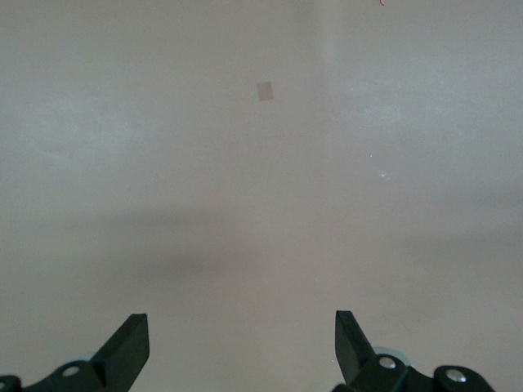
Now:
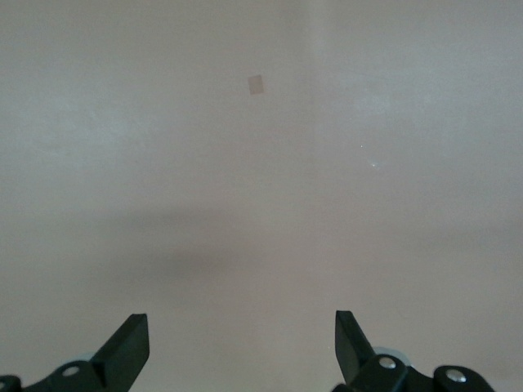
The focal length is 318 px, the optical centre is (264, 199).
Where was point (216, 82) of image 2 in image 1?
[225, 87]
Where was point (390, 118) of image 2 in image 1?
[400, 127]
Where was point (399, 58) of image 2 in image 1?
[411, 67]
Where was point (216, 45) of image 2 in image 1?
[226, 50]
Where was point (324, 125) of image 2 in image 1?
[333, 133]
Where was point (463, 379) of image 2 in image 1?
on the gripper
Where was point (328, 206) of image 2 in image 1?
[335, 216]
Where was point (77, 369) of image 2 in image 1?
on the gripper
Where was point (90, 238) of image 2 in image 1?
[91, 243]
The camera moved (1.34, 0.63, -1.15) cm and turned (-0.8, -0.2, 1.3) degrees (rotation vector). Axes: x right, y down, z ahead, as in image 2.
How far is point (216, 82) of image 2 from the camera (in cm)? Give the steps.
In image 1: (225, 87)
Lens distortion: small
With the camera's turn undone = (225, 87) rotated by (0.8, 0.2, -1.3) degrees = (223, 83)
Parallax in x = 223 - 216 = 7 px, too small to triangulate
Depth by eye ≈ 54.5 cm
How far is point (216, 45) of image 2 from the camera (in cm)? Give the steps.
In image 1: (226, 50)
Lens distortion: small
With the camera's turn undone = (226, 50) rotated by (0.8, 0.2, -1.3) degrees = (223, 46)
Parallax in x = 223 - 216 = 7 px, too small to triangulate
Depth by eye ≈ 53.5 cm
